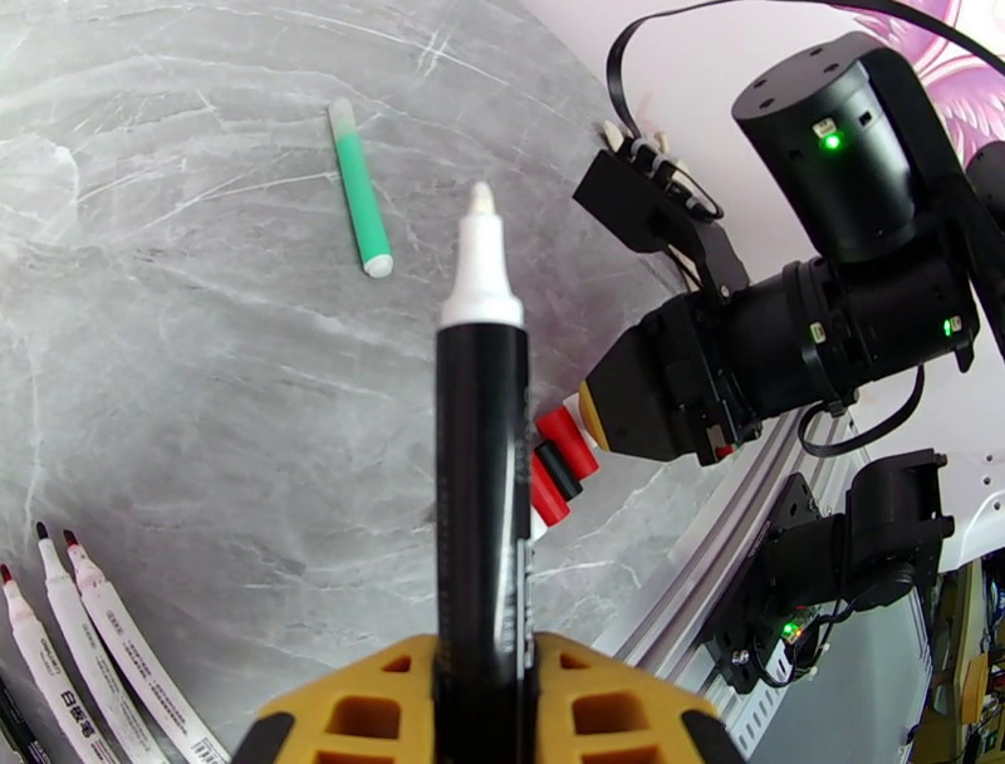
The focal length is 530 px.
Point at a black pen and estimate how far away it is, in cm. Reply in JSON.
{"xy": [483, 478], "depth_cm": 7.4}
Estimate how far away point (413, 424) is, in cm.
24.5
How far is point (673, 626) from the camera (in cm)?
27.8
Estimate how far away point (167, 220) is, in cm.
21.3
